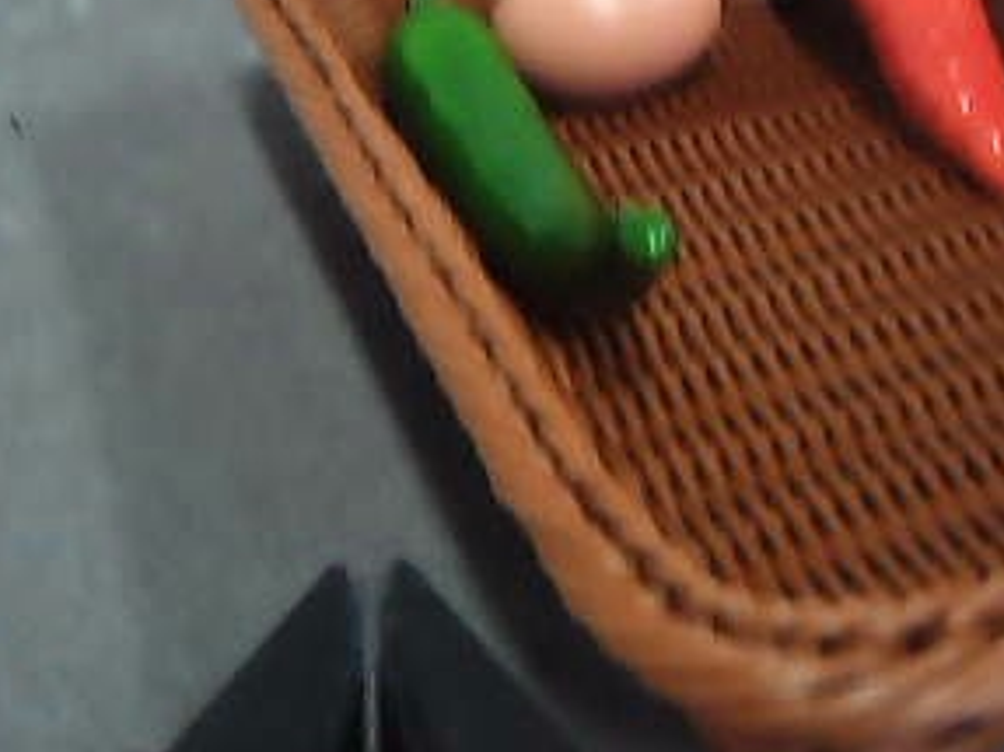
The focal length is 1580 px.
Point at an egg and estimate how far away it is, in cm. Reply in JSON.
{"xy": [606, 15], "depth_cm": 39.9}
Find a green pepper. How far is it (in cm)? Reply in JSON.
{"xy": [460, 99], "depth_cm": 37.5}
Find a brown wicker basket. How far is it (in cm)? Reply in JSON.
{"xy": [942, 470], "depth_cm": 29.6}
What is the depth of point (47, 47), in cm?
52.4
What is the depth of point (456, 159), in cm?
36.5
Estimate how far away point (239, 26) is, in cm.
52.2
